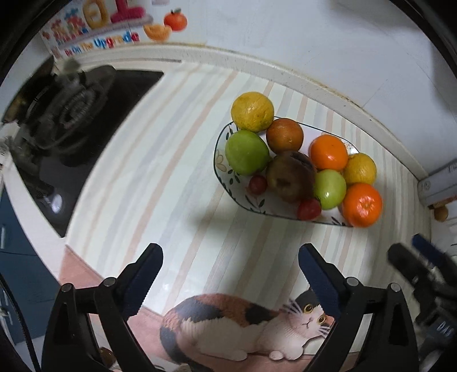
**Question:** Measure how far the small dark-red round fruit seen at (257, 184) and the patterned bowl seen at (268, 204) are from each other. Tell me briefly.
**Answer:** Roughly 3.2 centimeters.

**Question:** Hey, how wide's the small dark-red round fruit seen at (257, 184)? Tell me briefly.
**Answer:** roughly 2.3 centimeters

